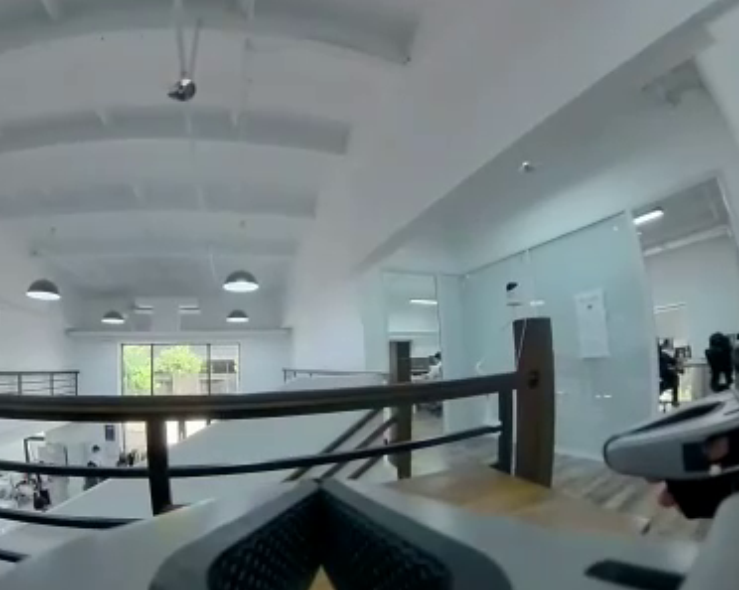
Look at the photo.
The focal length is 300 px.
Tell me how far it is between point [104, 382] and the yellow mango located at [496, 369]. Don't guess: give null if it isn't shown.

null

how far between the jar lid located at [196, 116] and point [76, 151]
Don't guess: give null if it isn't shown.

null

